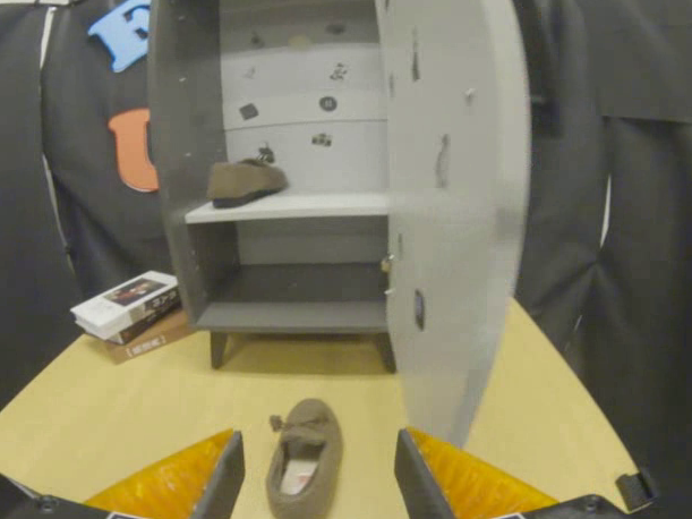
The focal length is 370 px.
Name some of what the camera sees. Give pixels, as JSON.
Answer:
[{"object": "table", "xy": [91, 413]}, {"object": "slipper", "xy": [304, 464]}]

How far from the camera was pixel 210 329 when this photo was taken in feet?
0.81

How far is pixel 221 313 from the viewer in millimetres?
262

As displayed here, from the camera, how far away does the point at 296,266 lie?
35.4 cm

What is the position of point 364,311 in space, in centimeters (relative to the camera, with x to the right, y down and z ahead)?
(1.4, 4.3, 27.0)

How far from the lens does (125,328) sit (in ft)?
0.90

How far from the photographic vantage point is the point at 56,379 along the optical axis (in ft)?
0.79

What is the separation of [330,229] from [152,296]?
0.18 metres

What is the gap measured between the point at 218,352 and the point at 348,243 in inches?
6.60

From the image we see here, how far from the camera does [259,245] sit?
35.7cm

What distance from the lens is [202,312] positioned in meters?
0.26

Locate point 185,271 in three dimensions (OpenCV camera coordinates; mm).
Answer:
(-109, 7, 236)

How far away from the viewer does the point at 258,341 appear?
0.31m

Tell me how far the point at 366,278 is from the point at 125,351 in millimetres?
227
